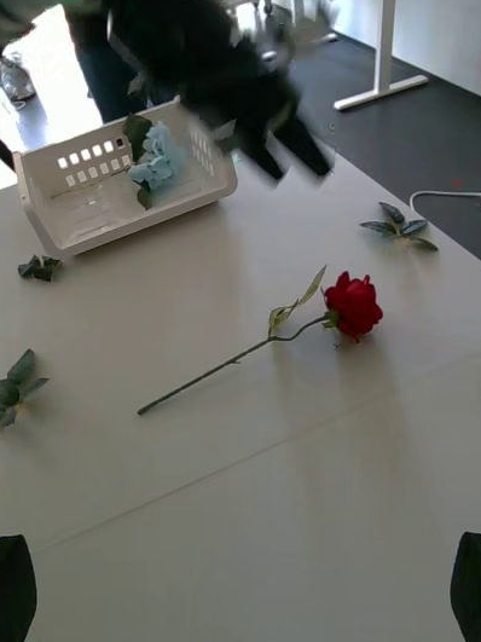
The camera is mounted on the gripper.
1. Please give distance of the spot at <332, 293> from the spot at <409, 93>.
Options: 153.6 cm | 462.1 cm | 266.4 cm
266.4 cm
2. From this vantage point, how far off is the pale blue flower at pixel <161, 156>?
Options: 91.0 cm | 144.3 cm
91.0 cm
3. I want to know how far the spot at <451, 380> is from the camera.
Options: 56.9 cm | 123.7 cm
56.9 cm
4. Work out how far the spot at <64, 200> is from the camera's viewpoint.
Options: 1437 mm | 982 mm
982 mm
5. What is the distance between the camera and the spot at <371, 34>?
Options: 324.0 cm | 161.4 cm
324.0 cm
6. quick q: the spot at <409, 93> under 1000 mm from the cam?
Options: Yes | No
No
